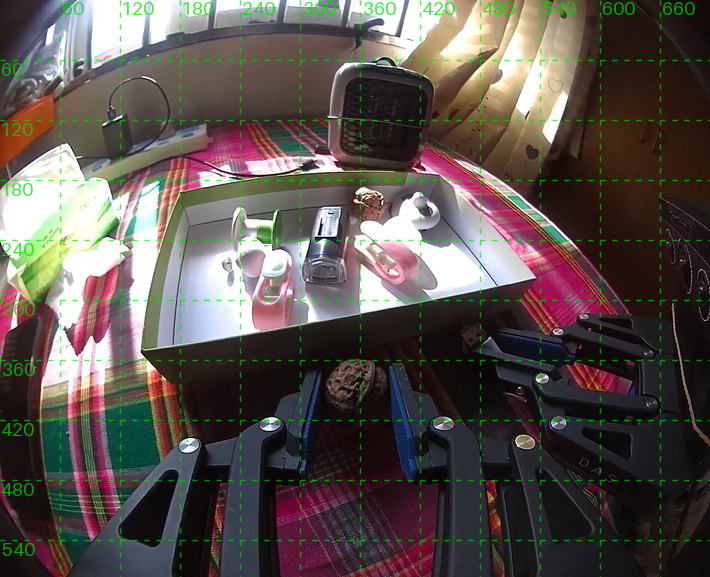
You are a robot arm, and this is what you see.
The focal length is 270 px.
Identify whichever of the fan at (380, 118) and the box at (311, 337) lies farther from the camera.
The fan.

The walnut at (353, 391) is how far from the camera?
4.1 inches.

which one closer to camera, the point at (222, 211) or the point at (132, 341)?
The point at (132, 341).

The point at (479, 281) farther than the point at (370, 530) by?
4.3 inches.

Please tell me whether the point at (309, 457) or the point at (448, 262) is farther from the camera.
The point at (448, 262).

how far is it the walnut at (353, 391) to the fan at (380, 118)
11.2 inches.

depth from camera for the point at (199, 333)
5.5 inches.

